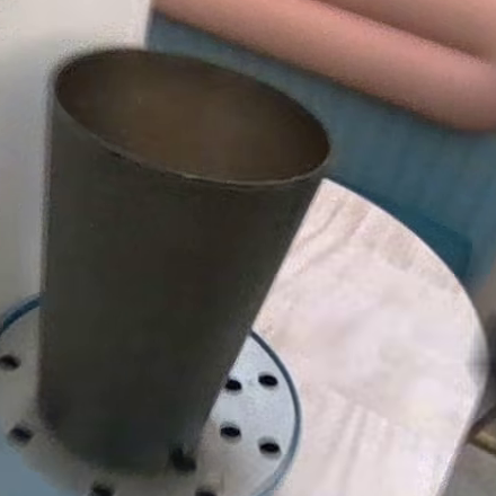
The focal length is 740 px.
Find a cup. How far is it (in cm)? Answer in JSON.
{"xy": [166, 264], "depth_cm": 19.0}
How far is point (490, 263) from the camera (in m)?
1.23
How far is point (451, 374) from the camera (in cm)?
41.0
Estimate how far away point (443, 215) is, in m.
1.20
